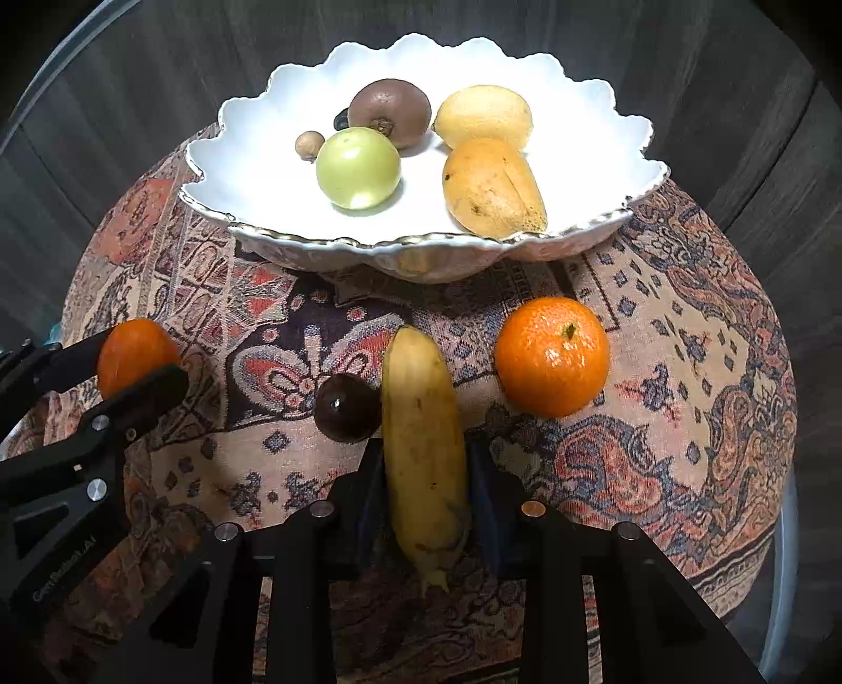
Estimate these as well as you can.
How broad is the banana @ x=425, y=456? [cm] From the image, the width of the banana @ x=425, y=456 is estimated at 2.8cm.
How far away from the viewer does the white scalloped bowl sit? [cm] The white scalloped bowl sits 16.2cm from the camera.
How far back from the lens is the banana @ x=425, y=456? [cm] The banana @ x=425, y=456 lies at roughly 10.4cm from the camera.
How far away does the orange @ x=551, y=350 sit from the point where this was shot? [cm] Relative to the camera, the orange @ x=551, y=350 sits at a depth of 10.8cm.
